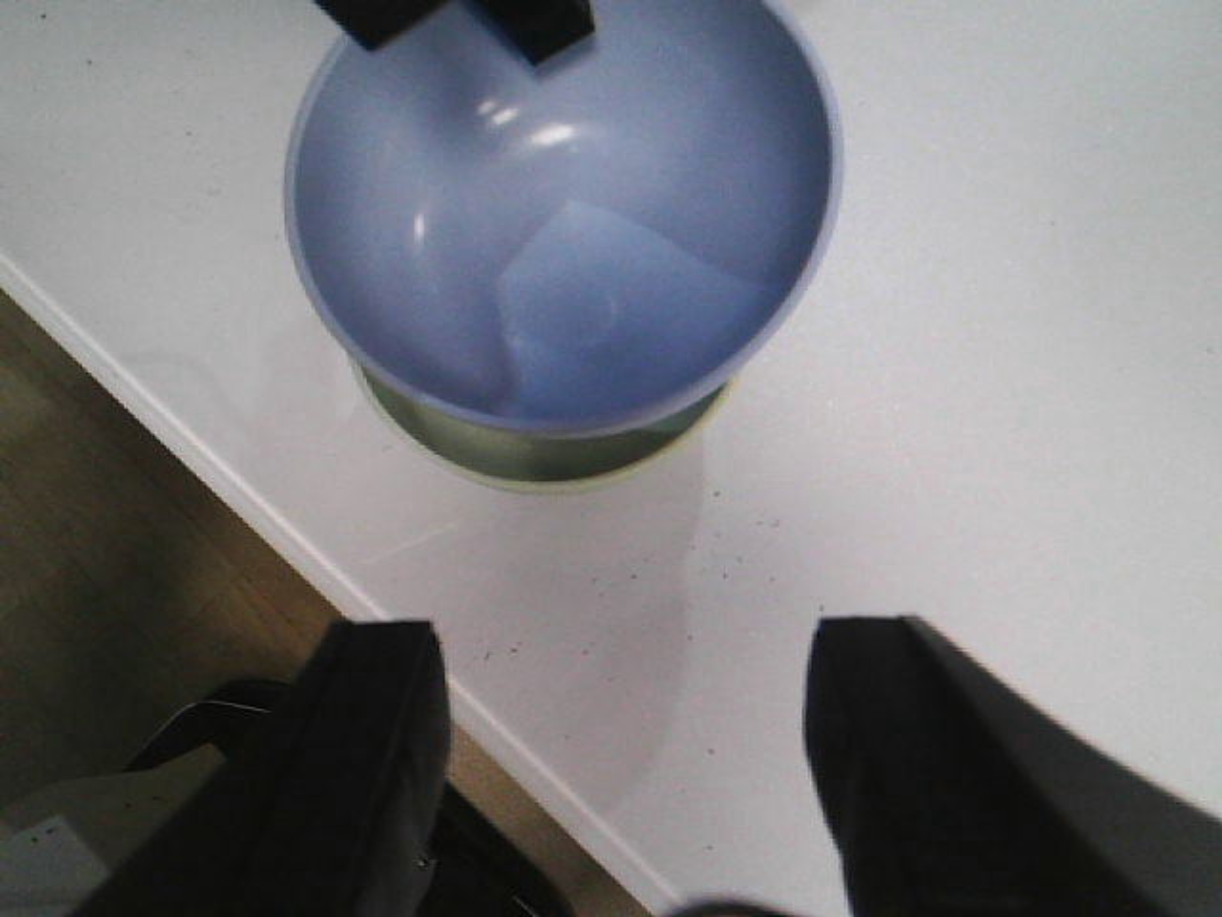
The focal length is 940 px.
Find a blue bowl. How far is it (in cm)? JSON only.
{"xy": [554, 249], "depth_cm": 33.6}
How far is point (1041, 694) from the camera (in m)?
0.316
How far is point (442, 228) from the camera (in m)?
0.317
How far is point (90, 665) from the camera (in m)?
0.998
